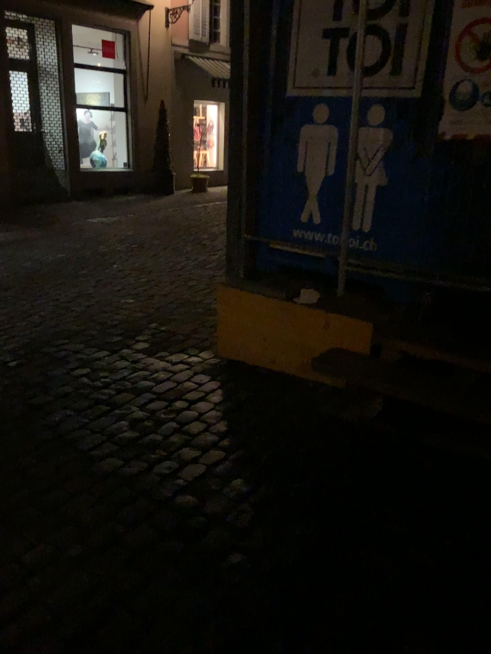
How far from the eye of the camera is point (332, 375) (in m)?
2.76

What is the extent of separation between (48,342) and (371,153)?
2.63 metres

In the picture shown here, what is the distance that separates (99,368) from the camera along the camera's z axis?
11.5 ft

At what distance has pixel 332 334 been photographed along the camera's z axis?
9.84 feet

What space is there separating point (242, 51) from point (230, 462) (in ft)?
7.56

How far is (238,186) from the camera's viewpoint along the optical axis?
3527 millimetres

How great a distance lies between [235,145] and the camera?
3.42 m

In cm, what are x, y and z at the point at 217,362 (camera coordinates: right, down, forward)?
(-18, 28, 351)

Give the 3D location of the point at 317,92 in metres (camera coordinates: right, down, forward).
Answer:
(0.39, -1.21, 2.88)

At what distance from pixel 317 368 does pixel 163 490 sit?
3.24 ft

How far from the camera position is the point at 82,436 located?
2.73 meters

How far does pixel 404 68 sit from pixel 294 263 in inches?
50.5

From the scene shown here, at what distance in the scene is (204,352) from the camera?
12.1 ft

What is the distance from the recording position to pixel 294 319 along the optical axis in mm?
3148

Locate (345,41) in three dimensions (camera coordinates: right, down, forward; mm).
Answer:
(507, -1406, 2727)

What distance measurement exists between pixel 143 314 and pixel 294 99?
222cm

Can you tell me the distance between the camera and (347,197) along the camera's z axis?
9.63ft
